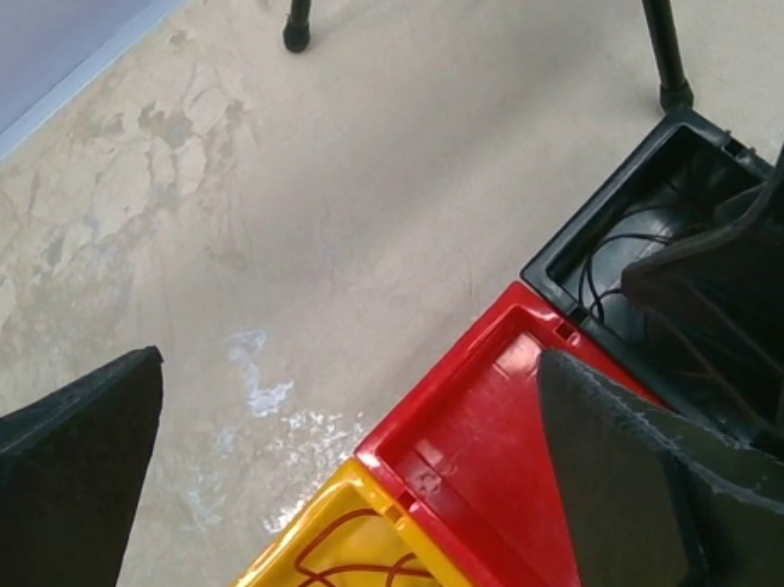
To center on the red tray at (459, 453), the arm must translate right.
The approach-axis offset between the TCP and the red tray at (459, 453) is 9.0 centimeters.
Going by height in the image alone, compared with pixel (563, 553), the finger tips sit higher.
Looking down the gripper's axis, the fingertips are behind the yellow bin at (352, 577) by 3.4 centimeters.
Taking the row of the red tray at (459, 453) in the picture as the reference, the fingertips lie above it.
